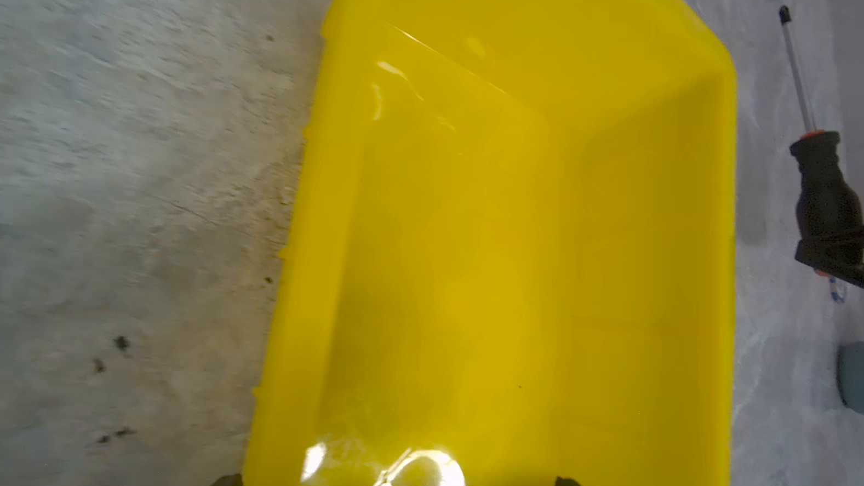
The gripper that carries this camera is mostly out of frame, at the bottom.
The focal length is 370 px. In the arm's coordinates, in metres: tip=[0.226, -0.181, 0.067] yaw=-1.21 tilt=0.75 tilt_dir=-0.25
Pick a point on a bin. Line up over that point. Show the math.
Bin: pixel (516, 217)
Where the gripper would land: (341, 419)
Offset right in the image: about 0.088 m
Offset up in the image: about 0.084 m
Image right, in the arm's axes = (cos(yaw), sin(yaw)) = (cos(-1.21), sin(-1.21)) = (0.353, -0.936)
Image up, in the arm's axes = (-sin(yaw), cos(yaw)) = (0.936, 0.353)
Move = offset right * image right + offset up * image up = 0.088 * (0.353, -0.936) + 0.084 * (0.936, 0.353) = (0.110, -0.053) m
Target = tip + move = (0.226, -0.181) + (0.110, -0.053) = (0.336, -0.234) m
Length of the move = sqrt(0.110^2 + (-0.053)^2) = 0.122 m
Lined up before moving (within 0.02 m)? 0.122 >= 0.02, so no
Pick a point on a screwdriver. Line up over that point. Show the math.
Screwdriver: pixel (824, 188)
Where the gripper would land: (341, 419)
Offset right in the image: about 0.351 m
Offset up in the image: about 0.124 m
Image right, in the arm's axes = (cos(yaw), sin(yaw)) = (cos(-1.21), sin(-1.21)) = (0.353, -0.936)
Image up, in the arm's axes = (-sin(yaw), cos(yaw)) = (0.936, 0.353)
Move = offset right * image right + offset up * image up = 0.351 * (0.353, -0.936) + 0.124 * (0.936, 0.353) = (0.240, -0.285) m
Target = tip + move = (0.226, -0.181) + (0.240, -0.285) = (0.466, -0.466) m
Length of the move = sqrt(0.240^2 + (-0.285)^2) = 0.373 m
Lined up before moving (within 0.02 m)? 0.373 >= 0.02, so no
